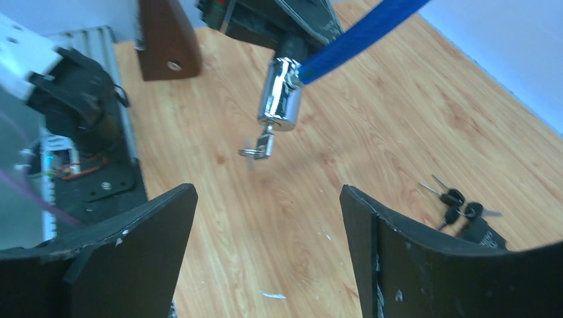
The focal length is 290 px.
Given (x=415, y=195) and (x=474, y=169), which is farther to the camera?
(x=474, y=169)

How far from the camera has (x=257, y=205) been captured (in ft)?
1.343

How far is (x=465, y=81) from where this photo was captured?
1.929 feet

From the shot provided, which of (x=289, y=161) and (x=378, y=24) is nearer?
(x=378, y=24)

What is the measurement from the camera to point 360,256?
0.384 ft

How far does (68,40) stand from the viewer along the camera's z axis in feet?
1.859

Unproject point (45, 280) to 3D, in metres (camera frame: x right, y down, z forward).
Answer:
(-0.044, 0.023, 0.054)

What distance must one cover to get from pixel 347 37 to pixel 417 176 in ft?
1.300

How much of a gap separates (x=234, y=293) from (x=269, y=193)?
142mm

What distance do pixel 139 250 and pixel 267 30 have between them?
0.512ft

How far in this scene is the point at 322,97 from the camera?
53.4cm

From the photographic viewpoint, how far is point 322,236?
1.283ft

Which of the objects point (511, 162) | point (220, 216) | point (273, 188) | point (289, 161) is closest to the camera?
point (220, 216)

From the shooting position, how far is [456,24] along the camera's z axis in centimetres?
66.1

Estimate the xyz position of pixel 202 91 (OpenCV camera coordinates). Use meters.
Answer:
(-0.139, -0.120, 0.521)

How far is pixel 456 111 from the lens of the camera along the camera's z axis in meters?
0.540

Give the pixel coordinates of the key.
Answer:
(255,151)

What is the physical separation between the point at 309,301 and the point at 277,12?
0.319m

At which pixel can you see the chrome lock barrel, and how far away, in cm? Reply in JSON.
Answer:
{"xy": [280, 93], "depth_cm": 16.9}
